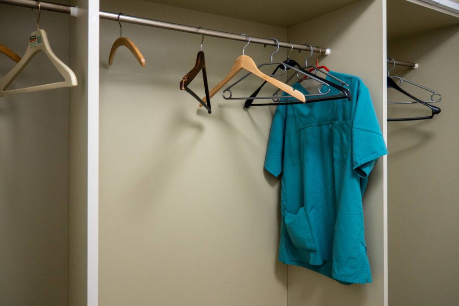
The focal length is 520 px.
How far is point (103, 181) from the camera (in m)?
2.040
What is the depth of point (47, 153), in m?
1.971
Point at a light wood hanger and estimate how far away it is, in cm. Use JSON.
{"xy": [255, 71], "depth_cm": 194.5}
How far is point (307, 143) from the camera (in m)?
2.255
